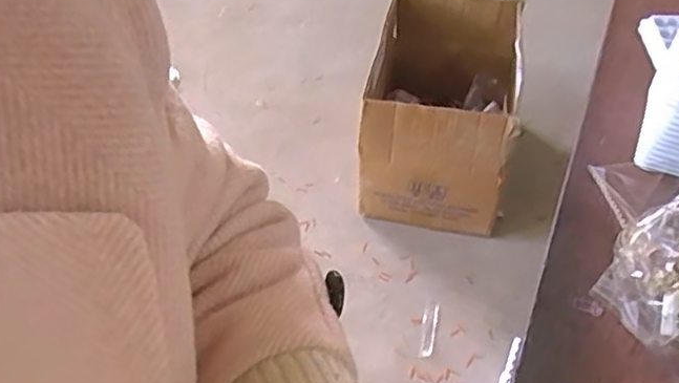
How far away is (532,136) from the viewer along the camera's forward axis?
59.97 inches

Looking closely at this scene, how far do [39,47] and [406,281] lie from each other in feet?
3.649

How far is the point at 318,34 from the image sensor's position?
1.858 meters

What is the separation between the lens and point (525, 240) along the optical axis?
1329mm

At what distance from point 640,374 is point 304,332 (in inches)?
8.29

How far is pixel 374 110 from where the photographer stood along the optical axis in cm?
117.1

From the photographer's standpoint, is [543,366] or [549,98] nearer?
[543,366]

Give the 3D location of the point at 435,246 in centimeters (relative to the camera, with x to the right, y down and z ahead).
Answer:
(19.3, 11.0, 134.8)

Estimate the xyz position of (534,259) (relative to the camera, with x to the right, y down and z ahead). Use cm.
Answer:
(37.8, 13.2, 128.6)

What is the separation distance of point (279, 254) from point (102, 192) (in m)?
0.132

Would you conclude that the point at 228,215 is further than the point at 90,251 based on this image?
Yes

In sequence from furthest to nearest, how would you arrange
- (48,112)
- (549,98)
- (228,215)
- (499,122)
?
(549,98) > (499,122) > (228,215) > (48,112)

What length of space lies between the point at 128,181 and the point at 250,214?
0.454ft

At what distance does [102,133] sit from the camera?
0.236 m

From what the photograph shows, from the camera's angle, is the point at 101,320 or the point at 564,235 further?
the point at 564,235

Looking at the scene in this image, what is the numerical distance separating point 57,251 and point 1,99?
0.173 feet

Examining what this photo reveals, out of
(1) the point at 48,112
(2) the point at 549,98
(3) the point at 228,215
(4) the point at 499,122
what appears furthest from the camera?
(2) the point at 549,98

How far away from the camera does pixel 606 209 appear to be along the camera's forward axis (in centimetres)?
46.4

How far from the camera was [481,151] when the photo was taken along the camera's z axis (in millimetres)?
1179

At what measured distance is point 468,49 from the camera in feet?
4.738

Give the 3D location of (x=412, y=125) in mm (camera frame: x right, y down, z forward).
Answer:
(131, -118, 1189)

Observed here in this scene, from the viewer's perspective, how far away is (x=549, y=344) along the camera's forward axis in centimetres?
40.6
